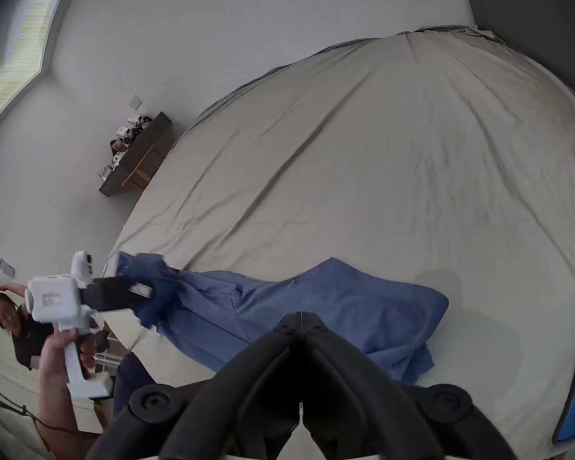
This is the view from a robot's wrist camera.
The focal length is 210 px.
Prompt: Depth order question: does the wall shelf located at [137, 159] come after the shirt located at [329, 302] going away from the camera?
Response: yes

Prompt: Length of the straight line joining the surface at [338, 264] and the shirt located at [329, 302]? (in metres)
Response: approximately 0.055m

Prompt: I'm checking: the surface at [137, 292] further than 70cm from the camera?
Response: no

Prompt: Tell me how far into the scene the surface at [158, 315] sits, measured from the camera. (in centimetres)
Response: approximately 30.5cm

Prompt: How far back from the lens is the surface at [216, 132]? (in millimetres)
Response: approximately 841mm

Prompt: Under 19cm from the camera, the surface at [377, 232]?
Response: no

